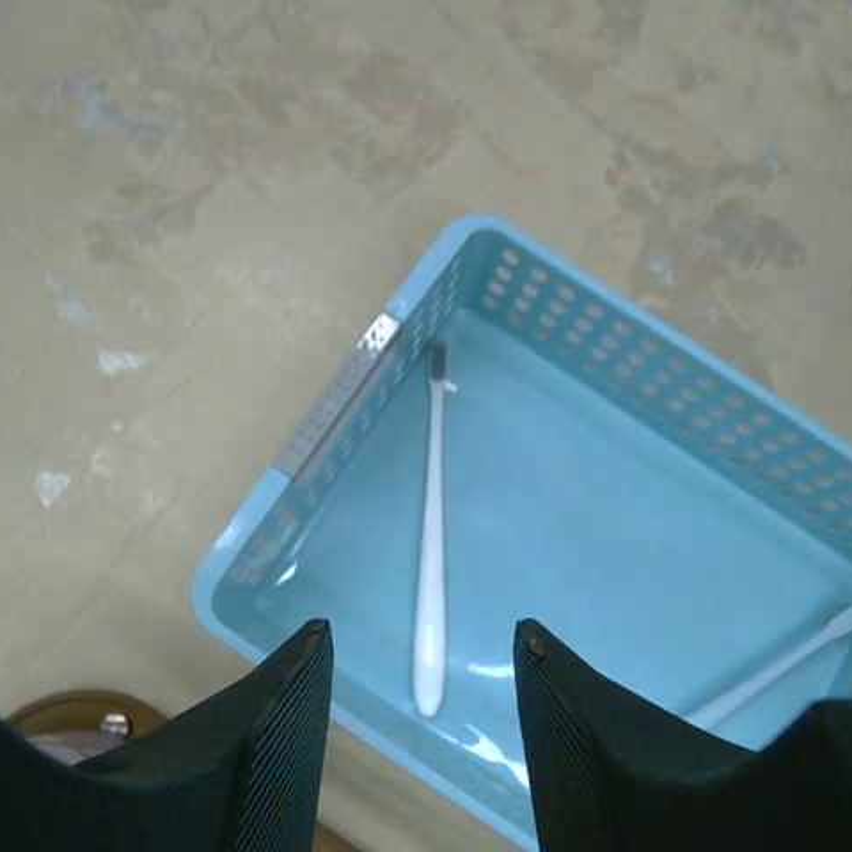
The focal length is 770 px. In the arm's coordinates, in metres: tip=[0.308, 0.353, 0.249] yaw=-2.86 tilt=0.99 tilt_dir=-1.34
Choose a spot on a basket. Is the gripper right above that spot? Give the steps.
Basket: at (670, 522)
Going straight down, the gripper lands at: (386, 632)
Gap right in the picture ≈ 0.146 m
Gap up in the picture ≈ 0.055 m
Picture right, in the arm's axes = (cos(yaw), sin(yaw)) = (cos(-2.86), sin(-2.86)) = (-0.961, -0.278)
Picture up, in the arm's axes = (-sin(yaw), cos(yaw)) = (0.278, -0.961)
Move = gap right * picture right + gap up * picture up = 0.146 * (-0.961, -0.278) + 0.055 * (0.278, -0.961) = (-0.125, -0.093) m
New position = tip + move = (0.308, 0.353) + (-0.125, -0.093) = (0.183, 0.260) m
Distance to move = sqrt((-0.125)^2 + (-0.093)^2) = 0.156 m
Lined up (within 0.02 m)? 0.156 >= 0.02, so no
